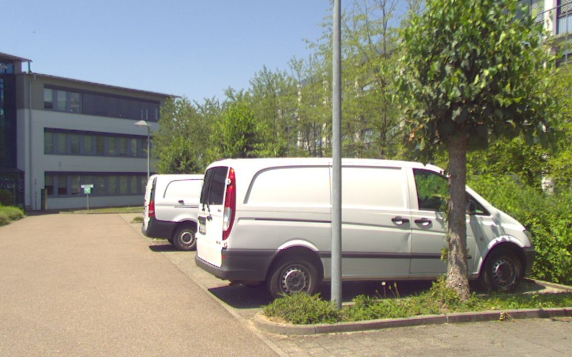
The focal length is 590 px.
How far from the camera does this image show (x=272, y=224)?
7.35m

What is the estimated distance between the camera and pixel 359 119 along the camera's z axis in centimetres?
2812

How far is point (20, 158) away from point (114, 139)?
9.09 m

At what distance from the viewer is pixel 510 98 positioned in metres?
6.32

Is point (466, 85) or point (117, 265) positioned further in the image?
point (117, 265)

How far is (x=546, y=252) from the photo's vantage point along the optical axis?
9.30 meters

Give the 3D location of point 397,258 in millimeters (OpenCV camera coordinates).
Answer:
(1482, 1050, 7992)

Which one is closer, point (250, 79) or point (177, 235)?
point (177, 235)

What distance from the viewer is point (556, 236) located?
930 cm

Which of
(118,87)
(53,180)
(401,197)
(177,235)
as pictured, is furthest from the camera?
(118,87)

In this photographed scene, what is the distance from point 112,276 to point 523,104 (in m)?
6.87

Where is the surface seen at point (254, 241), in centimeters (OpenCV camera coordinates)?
(-40, 76, 727)

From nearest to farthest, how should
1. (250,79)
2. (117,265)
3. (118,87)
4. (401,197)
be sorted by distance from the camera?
1. (401,197)
2. (117,265)
3. (250,79)
4. (118,87)

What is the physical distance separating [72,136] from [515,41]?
4297 centimetres

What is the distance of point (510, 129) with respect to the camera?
7.01m

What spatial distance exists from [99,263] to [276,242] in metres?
5.66

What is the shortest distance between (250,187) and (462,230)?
2.55 metres

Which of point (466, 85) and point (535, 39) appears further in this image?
point (535, 39)

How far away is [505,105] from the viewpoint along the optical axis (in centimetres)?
699

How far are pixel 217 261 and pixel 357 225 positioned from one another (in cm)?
188

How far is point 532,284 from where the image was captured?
9.22 m

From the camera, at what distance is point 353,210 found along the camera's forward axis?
7.75 m

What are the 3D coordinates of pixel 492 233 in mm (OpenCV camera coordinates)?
(2885, 762, 8515)
